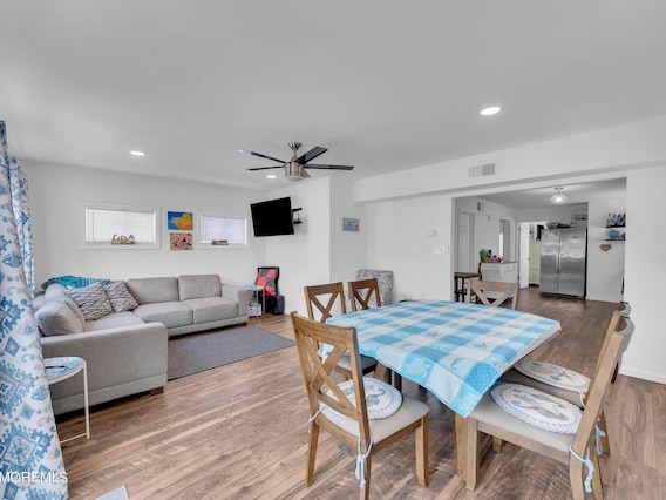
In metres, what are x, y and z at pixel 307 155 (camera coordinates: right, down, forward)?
(-0.27, -1.02, 3.27)

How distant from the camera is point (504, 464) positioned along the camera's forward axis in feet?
6.11

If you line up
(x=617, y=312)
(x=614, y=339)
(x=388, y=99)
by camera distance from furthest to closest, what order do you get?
(x=388, y=99) → (x=617, y=312) → (x=614, y=339)

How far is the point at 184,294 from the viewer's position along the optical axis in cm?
500

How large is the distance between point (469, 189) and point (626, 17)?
271cm

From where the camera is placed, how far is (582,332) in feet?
15.1

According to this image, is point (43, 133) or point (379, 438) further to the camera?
point (43, 133)

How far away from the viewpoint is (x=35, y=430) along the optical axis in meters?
1.50

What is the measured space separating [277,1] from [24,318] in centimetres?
198

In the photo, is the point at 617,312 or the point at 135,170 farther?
the point at 135,170

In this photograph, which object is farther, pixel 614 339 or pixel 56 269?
pixel 56 269

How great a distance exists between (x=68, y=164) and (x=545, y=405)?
5923 millimetres

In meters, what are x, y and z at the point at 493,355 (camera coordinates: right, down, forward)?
(0.80, 0.53, 1.55)

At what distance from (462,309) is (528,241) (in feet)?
28.3

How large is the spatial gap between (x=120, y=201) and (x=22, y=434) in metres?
4.10

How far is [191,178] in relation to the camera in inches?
204

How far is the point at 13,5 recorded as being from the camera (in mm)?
1440

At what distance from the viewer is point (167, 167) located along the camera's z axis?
443cm

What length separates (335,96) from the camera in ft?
7.81

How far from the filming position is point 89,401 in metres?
2.36

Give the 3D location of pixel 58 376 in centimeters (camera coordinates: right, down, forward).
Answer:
(-167, 76, 182)

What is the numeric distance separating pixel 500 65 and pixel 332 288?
6.69ft

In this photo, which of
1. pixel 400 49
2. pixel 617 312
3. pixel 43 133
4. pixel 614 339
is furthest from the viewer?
pixel 43 133
